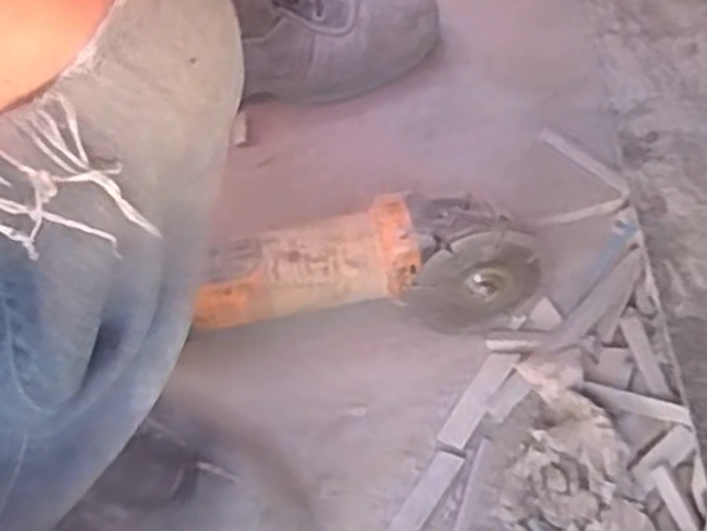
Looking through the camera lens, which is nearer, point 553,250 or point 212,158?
point 212,158

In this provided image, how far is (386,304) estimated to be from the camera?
0.691 m

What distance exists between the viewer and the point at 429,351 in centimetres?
67.2

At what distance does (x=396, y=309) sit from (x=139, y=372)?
0.334 meters

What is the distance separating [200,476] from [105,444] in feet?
0.480

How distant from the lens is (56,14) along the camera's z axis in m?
0.215

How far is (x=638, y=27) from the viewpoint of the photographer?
77.1 cm

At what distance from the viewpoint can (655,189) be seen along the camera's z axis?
0.627 meters

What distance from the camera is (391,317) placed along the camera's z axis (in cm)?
68.8

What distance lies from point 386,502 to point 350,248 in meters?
0.178

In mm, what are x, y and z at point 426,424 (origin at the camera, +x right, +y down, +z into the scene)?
(53, 115, 643)

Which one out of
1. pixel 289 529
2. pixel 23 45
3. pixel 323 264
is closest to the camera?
pixel 23 45

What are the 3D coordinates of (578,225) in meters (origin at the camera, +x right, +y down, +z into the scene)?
(0.185, -0.033, 0.723)

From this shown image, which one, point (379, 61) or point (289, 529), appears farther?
point (379, 61)

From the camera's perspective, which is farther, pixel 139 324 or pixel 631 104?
pixel 631 104

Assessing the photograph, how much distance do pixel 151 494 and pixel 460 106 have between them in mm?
428

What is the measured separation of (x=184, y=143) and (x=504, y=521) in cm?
43.1

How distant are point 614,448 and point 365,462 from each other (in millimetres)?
170

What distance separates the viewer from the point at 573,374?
0.615 m

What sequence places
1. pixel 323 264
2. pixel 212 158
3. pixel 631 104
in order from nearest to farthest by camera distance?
1. pixel 212 158
2. pixel 323 264
3. pixel 631 104

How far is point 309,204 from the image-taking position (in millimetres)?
757

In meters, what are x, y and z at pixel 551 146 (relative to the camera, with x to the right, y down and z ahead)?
(0.173, -0.104, 0.762)

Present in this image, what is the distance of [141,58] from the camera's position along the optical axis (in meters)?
0.233
